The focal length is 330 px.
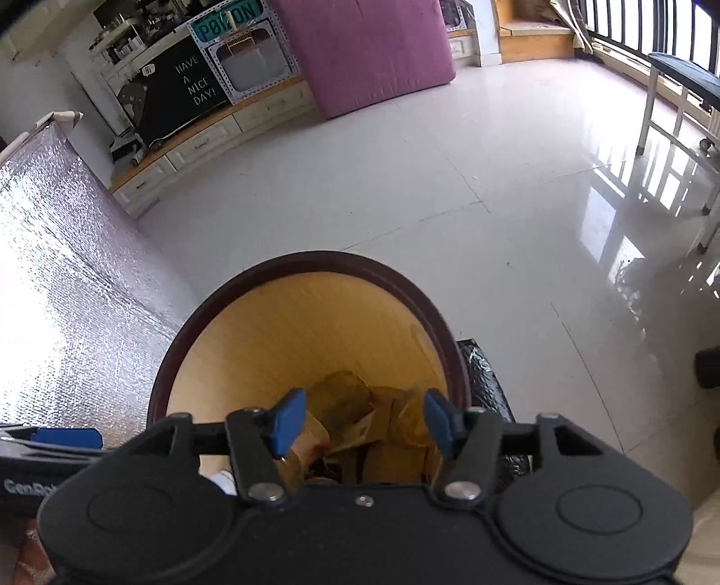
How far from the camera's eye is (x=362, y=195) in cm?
109.5

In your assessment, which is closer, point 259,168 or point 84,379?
point 84,379

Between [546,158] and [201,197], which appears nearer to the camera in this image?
[546,158]

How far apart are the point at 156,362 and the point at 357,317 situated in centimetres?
26.1

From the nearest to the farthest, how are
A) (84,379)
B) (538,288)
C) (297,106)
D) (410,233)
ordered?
(84,379)
(538,288)
(410,233)
(297,106)

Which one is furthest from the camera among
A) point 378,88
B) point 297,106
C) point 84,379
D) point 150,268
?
point 297,106

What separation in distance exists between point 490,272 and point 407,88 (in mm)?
1173

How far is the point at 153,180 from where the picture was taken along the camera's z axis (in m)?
1.641

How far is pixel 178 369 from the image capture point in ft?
0.848

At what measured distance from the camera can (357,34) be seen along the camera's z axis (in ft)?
3.693

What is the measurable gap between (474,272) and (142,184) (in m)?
1.987

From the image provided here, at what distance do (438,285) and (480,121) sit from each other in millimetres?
853

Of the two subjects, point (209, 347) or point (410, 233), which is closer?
point (209, 347)

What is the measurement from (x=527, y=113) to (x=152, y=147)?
2037 millimetres

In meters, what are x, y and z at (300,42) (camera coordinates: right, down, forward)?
(-0.299, -1.204, 1.113)

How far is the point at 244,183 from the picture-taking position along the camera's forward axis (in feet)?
4.589

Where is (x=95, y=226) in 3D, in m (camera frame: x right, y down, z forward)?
(-0.349, -0.111, 0.314)

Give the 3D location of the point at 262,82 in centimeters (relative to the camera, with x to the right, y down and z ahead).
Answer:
(-55.6, -120.9, 139.5)

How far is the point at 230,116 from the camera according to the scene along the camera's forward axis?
1.501 m

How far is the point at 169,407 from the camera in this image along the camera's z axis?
24.4 centimetres

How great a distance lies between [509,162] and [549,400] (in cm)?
80.7

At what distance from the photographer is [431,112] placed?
1.291 meters

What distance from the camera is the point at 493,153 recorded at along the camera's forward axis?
104.3 centimetres
